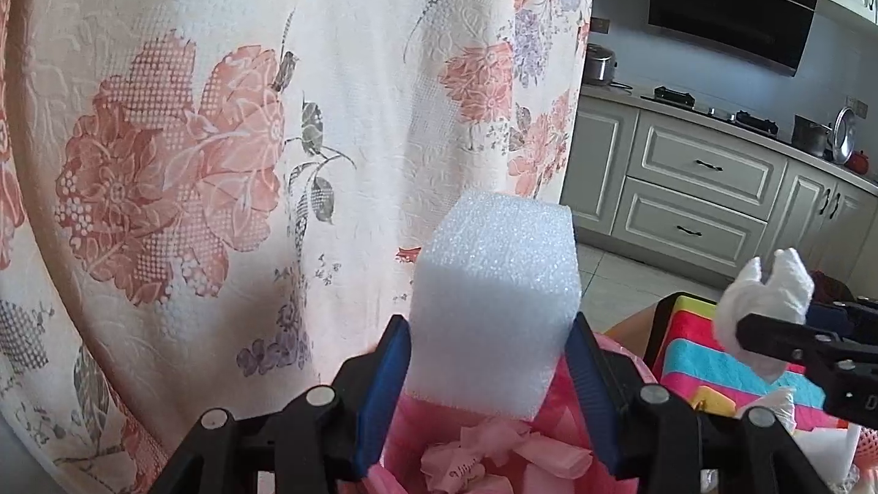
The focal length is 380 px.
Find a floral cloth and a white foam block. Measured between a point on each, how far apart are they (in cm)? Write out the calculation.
Floral cloth: at (267, 47), depth ≈ 11.3 cm
White foam block: at (498, 288), depth ≈ 11.1 cm
Difference in the image plane ≈ 12.2 cm
Depth difference = 11.3 - 11.1 = 0.2 cm
Total distance = √(difference in the image plane² + depth difference²) = √(12.2² + 0.2²) = 12.2 cm
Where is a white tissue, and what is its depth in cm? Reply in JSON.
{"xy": [784, 296], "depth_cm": 14.8}
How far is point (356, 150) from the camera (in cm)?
22.1
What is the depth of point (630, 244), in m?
1.792
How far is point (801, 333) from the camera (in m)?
0.122
